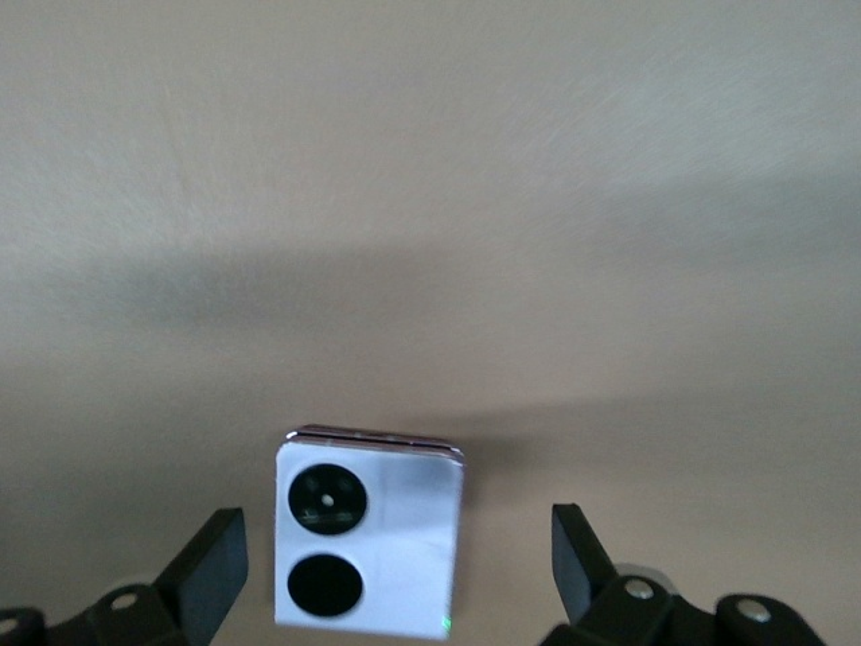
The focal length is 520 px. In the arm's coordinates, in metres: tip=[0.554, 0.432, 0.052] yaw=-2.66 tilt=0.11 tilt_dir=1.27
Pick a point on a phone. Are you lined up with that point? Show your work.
Phone: pixel (366, 498)
Where the gripper would land: (412, 459)
Offset right in the image ≈ -0.017 m
Offset up in the image ≈ -0.016 m
Image right, in the arm's axes = (cos(yaw), sin(yaw)) = (cos(-2.66), sin(-2.66)) = (-0.886, -0.463)
Image up, in the arm's axes = (-sin(yaw), cos(yaw)) = (0.463, -0.886)
Move = offset right × image right + offset up × image up = -0.017 × (-0.886, -0.463) + (-0.016) × (0.463, -0.886) = (0.008, 0.022) m
Goal = tip + move = (0.554, 0.432) + (0.008, 0.022) = (0.562, 0.454) m
Distance to move = √(0.008² + 0.022²) = 0.023 m
Lined up (within 0.02 m)? 0.023 ≥ 0.02, so no
